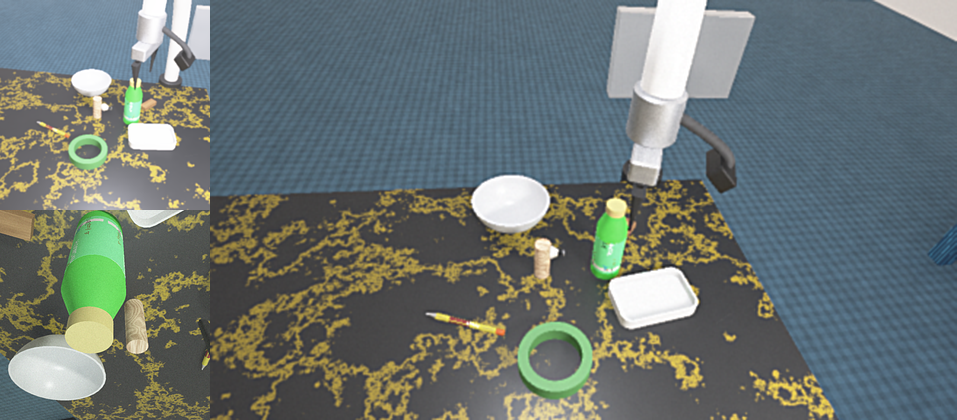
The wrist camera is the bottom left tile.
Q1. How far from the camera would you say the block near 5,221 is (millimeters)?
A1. approx. 242 millimeters

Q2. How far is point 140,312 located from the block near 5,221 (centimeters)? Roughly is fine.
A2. approx. 18 centimeters

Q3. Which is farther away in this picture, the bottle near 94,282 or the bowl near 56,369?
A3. the bowl

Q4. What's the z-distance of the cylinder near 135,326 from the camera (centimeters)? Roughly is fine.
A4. approx. 28 centimeters

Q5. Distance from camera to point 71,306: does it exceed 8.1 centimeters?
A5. yes

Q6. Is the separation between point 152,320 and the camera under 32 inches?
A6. yes

